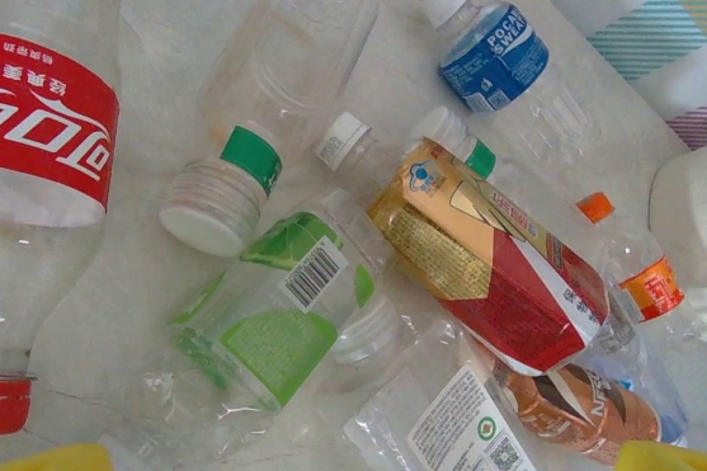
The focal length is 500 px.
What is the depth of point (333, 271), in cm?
22.0
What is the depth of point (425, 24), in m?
0.37
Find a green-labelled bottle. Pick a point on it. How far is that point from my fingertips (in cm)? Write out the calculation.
Where the fingertips would meet: at (362, 469), depth ≈ 9.3 cm
Green-labelled bottle: at (277, 316), depth ≈ 20.1 cm
Forward = object depth - fingertip depth = 20.1 - 9.3 = 10.8 cm
Right of the fingertips ≈ -3.3 cm
Down from the fingertips ≈ -2.1 cm
Straight-line distance = √(forward² + right² + down²) = √(10.8² + (-3.3)² + (-2.1)²) = 11.5 cm
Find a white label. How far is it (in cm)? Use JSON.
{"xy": [469, 451], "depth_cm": 26.1}
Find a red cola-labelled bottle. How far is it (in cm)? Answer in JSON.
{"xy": [29, 114], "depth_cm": 15.8}
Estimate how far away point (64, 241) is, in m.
0.17
